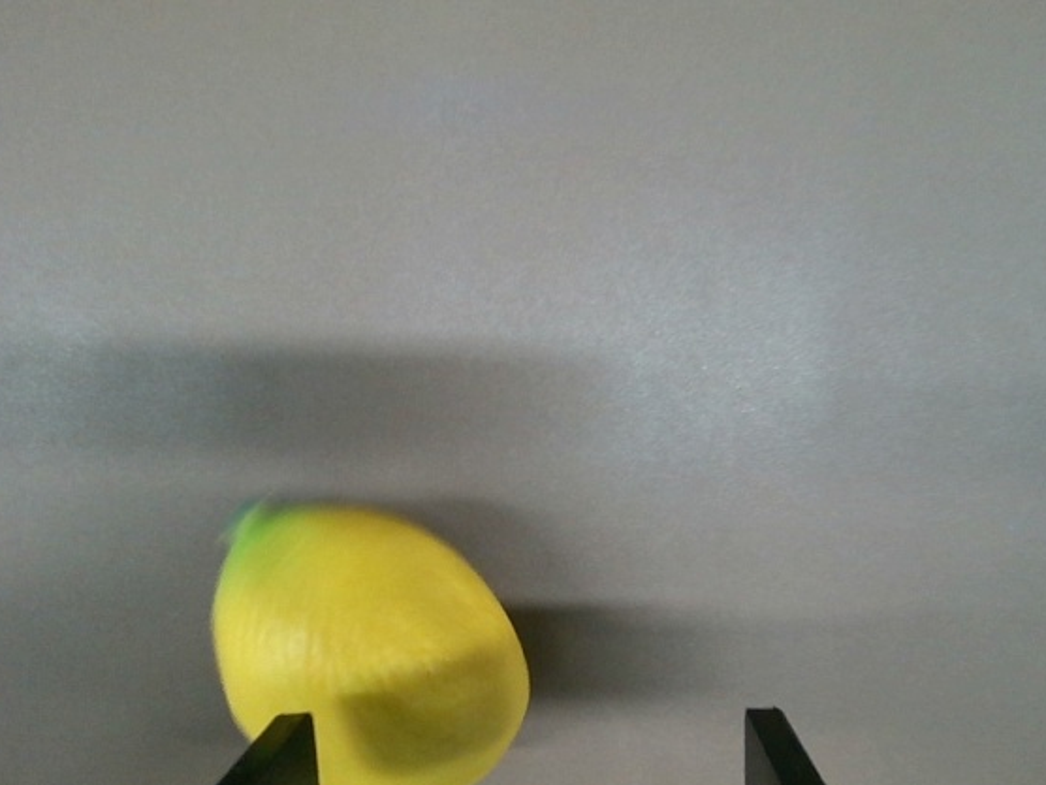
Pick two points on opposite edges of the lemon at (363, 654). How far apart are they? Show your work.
Real span ~ 8.5 cm
Endpoints: (229, 543), (496, 764)
Span in pixels = sqrt((496 - 229)**2 + (764 - 543)**2) = 347 px
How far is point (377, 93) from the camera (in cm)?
19.5
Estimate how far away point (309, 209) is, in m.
0.197
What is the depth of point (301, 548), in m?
0.169
